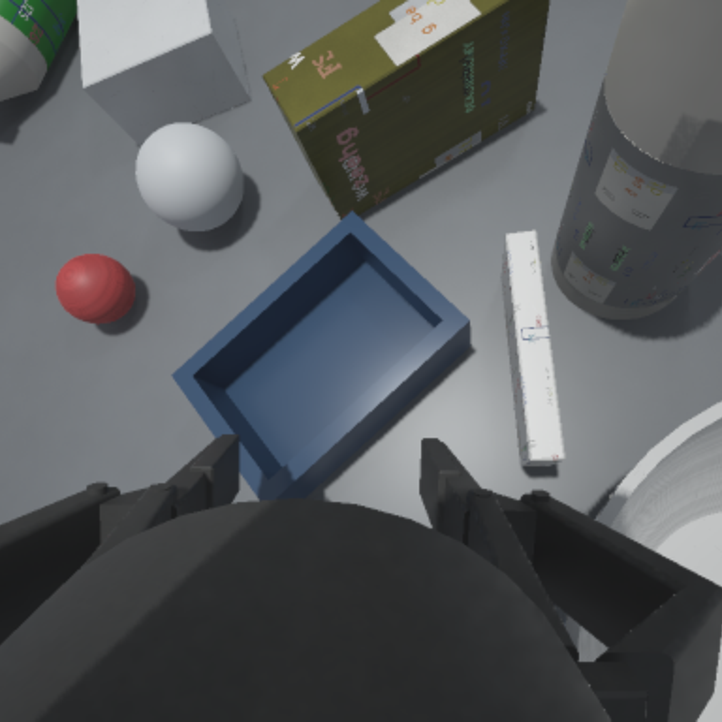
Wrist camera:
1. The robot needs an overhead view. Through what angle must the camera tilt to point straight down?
21 deg
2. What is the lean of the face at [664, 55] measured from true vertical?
26 deg
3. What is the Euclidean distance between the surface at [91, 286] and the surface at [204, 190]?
3 inches
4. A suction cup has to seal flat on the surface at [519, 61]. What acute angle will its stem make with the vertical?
90 deg
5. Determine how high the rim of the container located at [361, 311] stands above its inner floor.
1 inch
